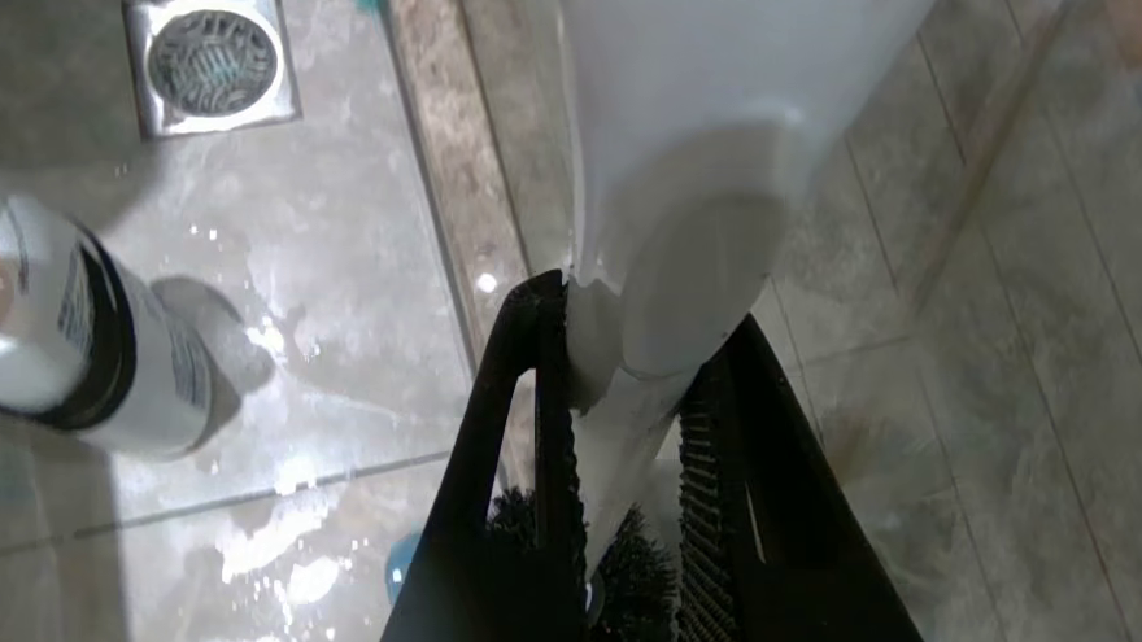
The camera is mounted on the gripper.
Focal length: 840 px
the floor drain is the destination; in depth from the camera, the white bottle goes farther
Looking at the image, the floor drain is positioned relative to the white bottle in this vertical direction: up.
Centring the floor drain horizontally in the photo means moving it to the right.
